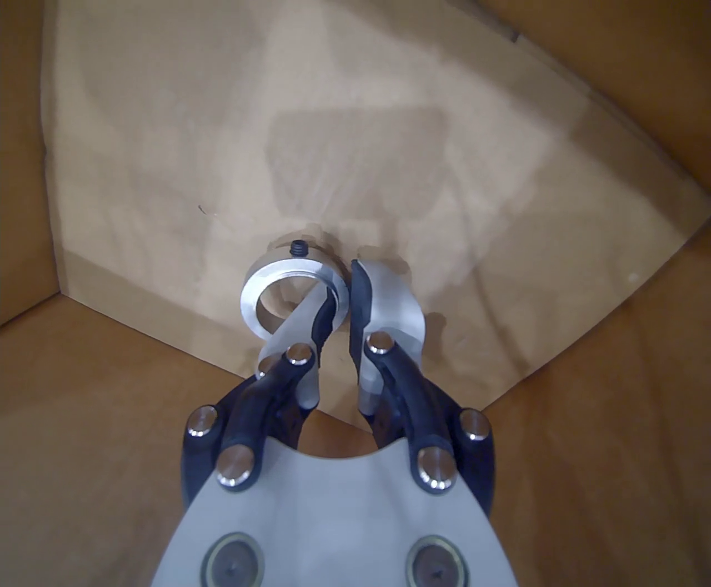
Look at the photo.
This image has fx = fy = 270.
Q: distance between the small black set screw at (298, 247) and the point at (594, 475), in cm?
~15.6 cm.
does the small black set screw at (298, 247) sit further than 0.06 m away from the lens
Yes.
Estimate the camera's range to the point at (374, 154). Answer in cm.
~10.1 cm.
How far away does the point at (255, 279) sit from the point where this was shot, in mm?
~114 mm.
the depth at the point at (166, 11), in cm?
~8.5 cm.
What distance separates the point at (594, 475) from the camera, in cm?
~9.7 cm.
